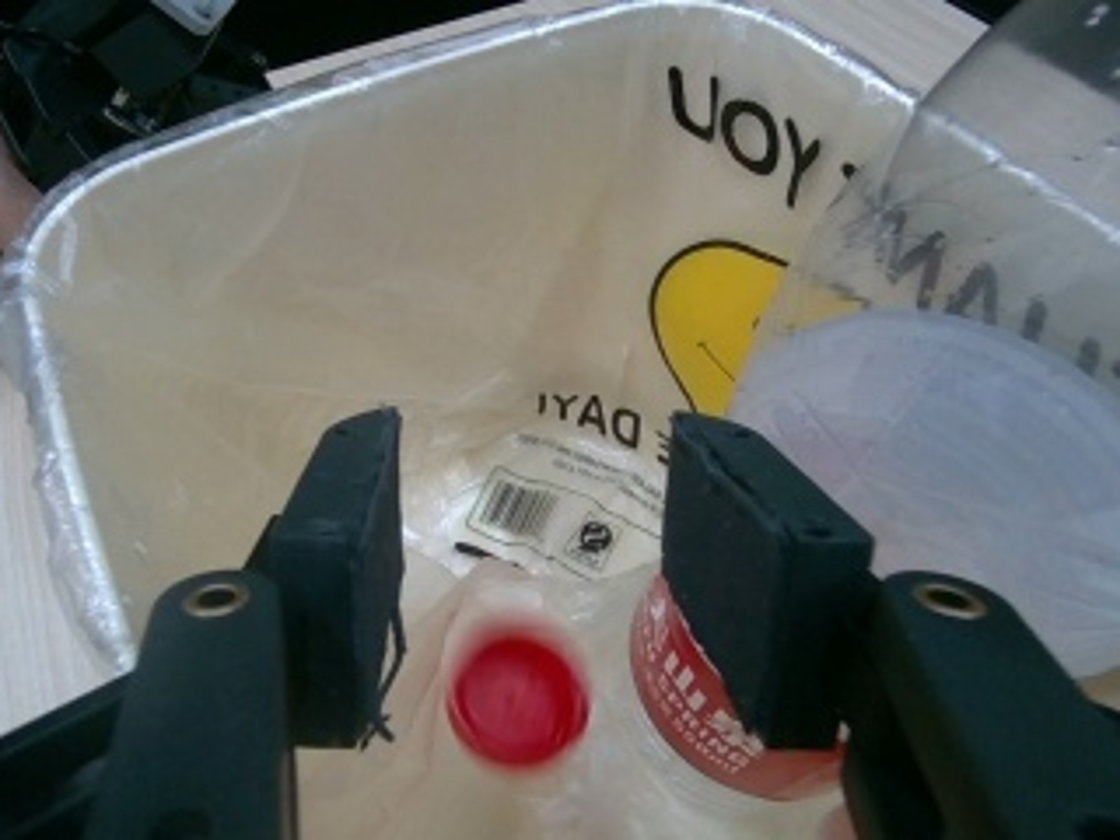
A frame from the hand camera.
Question: How much is the width of the red bottle cap at (516,691)? Measure in centimeters.
Answer: 3.6 centimetres.

Question: What's the camera's distance to the red bottle cap at (516,691)? Measure in centimeters.
Answer: 21.0 centimetres.

